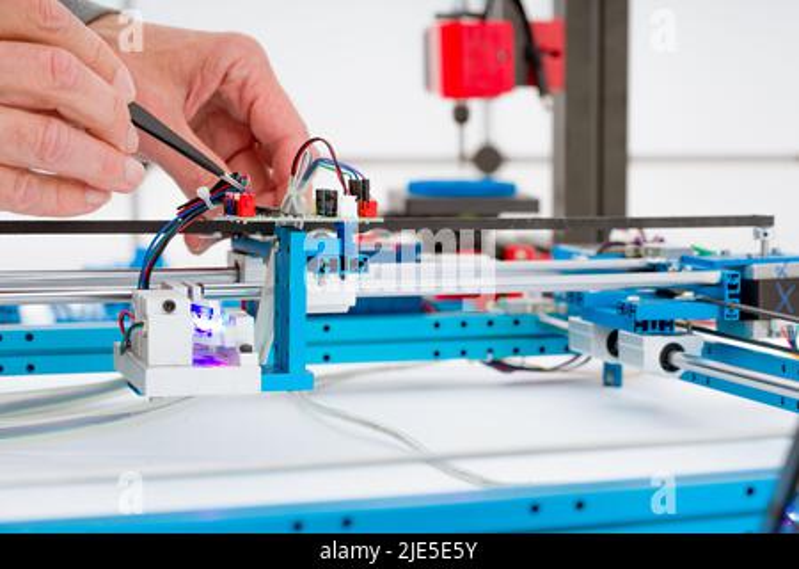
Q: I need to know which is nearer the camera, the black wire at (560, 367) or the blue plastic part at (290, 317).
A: The blue plastic part.
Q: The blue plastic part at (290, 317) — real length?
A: 0.076 meters.
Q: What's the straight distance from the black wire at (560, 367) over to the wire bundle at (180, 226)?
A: 0.335 meters.
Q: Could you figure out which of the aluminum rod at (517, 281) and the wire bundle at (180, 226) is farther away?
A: The aluminum rod.
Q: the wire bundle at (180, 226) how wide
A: 0.007 meters.
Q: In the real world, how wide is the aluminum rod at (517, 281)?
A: 0.008 meters.
